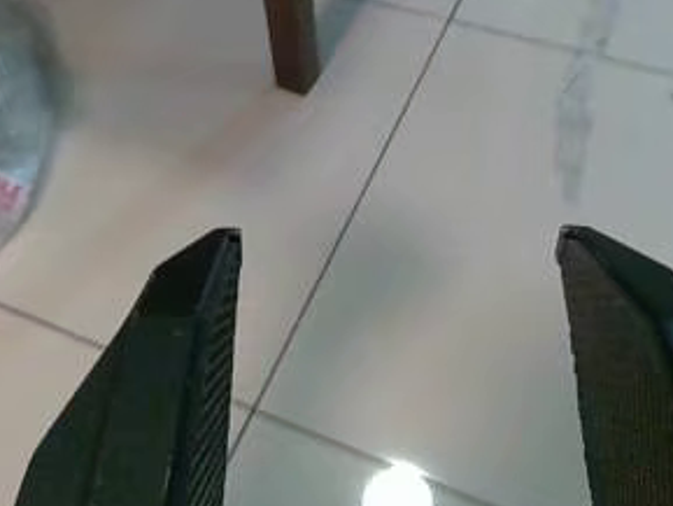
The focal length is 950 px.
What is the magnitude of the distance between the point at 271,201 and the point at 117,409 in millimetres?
896

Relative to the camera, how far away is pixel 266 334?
0.894 m

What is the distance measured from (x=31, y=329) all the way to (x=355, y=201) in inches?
13.34

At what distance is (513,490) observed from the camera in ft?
2.632

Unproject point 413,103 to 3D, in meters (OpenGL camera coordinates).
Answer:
(0.083, 0.163, -1.029)

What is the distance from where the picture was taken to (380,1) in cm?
112.7

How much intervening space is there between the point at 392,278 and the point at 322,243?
7.9 centimetres

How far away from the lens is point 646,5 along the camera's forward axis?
1088 mm

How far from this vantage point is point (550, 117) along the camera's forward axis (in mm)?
999

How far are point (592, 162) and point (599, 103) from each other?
8.2 centimetres

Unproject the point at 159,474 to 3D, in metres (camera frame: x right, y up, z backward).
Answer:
(-0.013, -0.017, -0.074)

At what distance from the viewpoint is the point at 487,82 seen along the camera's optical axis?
1034 mm

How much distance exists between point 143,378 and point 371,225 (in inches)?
34.15

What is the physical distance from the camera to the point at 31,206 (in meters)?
0.999

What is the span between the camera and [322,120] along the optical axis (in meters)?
1.028

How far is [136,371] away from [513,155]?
92.3 cm

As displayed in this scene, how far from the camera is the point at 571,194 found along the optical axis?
3.098 ft

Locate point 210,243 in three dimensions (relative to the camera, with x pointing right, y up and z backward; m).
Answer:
(-0.014, 0.001, -0.109)
